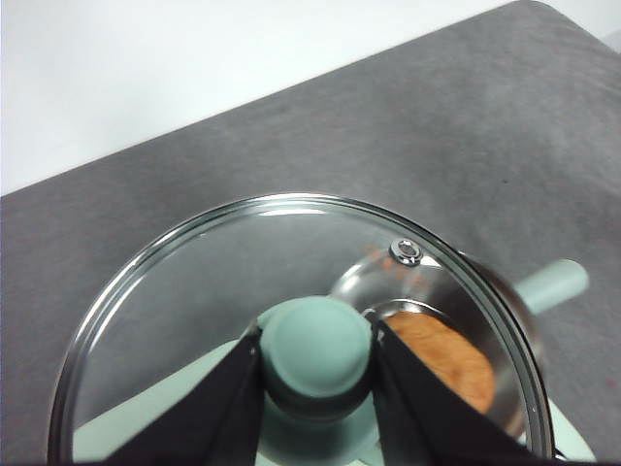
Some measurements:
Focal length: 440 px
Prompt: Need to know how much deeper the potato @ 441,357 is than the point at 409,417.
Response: 8.5 cm.

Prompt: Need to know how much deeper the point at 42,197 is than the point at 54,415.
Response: 37.4 cm.

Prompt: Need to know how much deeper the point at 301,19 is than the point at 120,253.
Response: 8.1 cm.

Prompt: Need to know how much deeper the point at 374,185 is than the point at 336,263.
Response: 36.8 cm.

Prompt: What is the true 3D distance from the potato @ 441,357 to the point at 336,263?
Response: 5.5 cm.

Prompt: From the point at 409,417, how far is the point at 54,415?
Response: 11.5 cm.

